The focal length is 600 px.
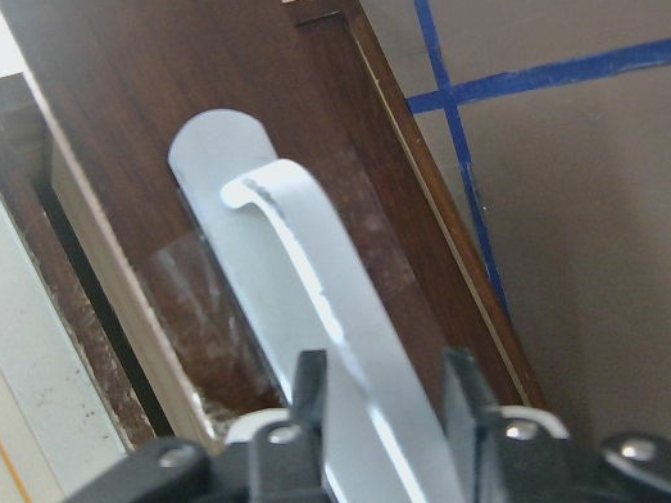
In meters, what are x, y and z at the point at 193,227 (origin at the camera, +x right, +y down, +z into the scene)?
(-0.038, -0.006, 0.160)

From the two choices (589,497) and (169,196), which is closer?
(589,497)

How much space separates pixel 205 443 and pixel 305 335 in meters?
0.04

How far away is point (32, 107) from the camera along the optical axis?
25.1 centimetres

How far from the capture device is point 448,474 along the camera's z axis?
0.16m

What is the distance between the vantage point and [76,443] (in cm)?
24.6

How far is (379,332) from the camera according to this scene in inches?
6.10

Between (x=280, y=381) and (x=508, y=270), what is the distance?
19.2cm

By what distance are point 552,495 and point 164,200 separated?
0.12m

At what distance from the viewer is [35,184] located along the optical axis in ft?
0.81

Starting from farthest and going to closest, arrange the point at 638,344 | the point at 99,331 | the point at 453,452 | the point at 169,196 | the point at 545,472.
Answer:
the point at 638,344
the point at 99,331
the point at 169,196
the point at 453,452
the point at 545,472

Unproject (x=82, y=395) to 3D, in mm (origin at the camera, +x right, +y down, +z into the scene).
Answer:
(-104, 59, 249)

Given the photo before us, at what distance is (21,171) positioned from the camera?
24.7 centimetres

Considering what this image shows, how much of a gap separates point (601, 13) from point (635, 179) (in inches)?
2.64

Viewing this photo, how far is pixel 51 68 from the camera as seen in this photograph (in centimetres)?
15.0

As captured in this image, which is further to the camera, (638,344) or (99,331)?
(638,344)

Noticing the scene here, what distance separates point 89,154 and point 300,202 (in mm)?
57

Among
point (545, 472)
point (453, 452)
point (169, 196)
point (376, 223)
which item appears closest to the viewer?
point (545, 472)

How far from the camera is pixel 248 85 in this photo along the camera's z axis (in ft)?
0.56

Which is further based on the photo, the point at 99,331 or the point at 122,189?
the point at 99,331

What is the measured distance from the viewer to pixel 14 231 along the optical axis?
0.807ft

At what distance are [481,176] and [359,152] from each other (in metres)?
0.07

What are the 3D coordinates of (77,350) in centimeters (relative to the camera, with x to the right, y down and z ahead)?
(-10.5, 4.1, 24.7)
